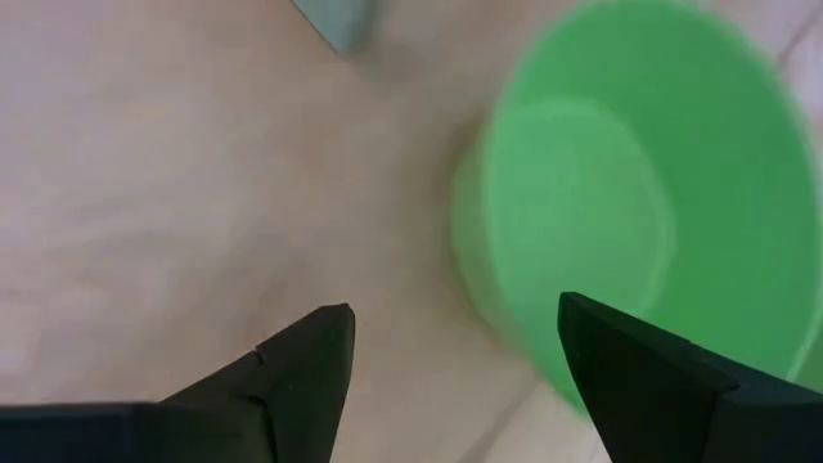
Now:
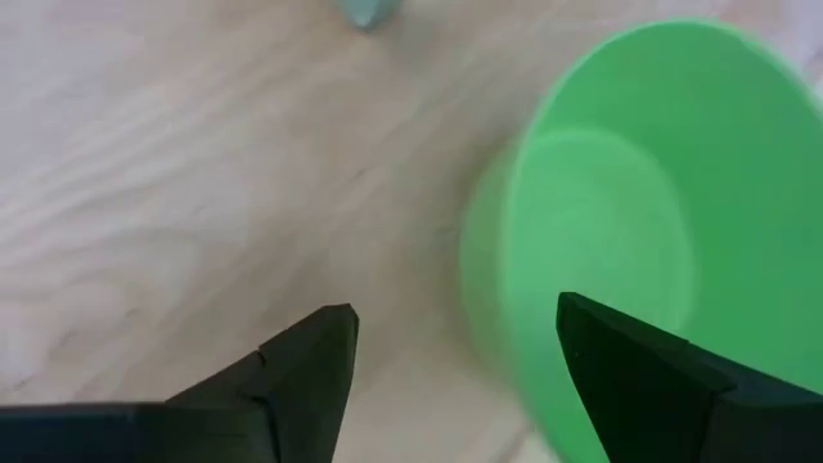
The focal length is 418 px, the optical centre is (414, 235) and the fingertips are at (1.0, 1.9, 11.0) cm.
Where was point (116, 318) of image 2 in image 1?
[108, 319]
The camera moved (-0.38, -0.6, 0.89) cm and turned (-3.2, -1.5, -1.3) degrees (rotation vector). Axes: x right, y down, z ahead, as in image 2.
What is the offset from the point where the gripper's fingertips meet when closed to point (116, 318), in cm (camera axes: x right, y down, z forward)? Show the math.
Same point in image 1: (108, 319)
Lens distortion: small
Without the rotation = (108, 319) rotated by (3.2, 1.5, 1.3) degrees = (126, 287)
Disparity in y = 287 - 318 = -31 px
Pixels from centre = 287 - 235 = 52 px
Depth = (focal length * move down - pixels from centre * move ahead) / disparity = (418 * (-0.6) - 52 * 0.89) / (-31) = (-250.8 - 46.28) / (-31) = -297.08 / (-31) = 9.6 cm
Right of the camera = (x - centre x) * depth / focal length = (116 - 414) * 9.6 / 418 = -6.8 cm
Down from the camera = (y - centre y) * depth / focal length = (318 - 235) * 9.6 / 418 = 1.9 cm
From the fingertips = (right, down, depth) - fingertips = (-6.8, 1.9, 9.6) - (1.0, 1.9, 11.0) = (-7.8, 0.0, -1.4) cm
Would closing now pinch that exact spot? no
